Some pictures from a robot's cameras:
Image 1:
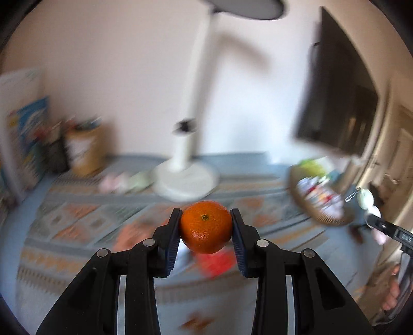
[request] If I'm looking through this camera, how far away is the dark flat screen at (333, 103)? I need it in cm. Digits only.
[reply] 41.3
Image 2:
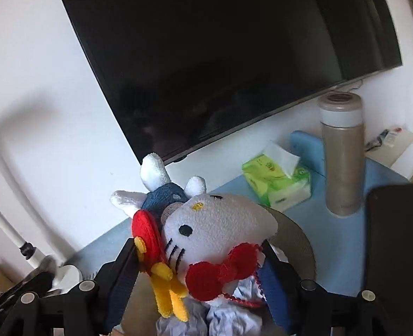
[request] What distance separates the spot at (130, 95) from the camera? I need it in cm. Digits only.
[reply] 30.4
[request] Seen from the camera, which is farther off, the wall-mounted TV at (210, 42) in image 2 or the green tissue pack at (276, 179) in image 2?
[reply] green tissue pack
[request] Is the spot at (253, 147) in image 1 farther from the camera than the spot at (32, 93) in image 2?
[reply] yes
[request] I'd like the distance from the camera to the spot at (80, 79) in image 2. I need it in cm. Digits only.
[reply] 33.1
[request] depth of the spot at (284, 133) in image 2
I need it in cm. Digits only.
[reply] 51.9
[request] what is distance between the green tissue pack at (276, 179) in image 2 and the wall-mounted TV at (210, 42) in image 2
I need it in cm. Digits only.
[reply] 26.6
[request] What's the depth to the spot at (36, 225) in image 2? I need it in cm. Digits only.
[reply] 40.0
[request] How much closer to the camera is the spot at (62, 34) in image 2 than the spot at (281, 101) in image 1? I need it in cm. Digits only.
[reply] 17.7
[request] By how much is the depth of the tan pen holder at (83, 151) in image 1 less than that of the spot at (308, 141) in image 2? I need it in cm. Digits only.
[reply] 15.7
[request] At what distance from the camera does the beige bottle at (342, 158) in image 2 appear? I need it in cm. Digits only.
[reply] 27.2
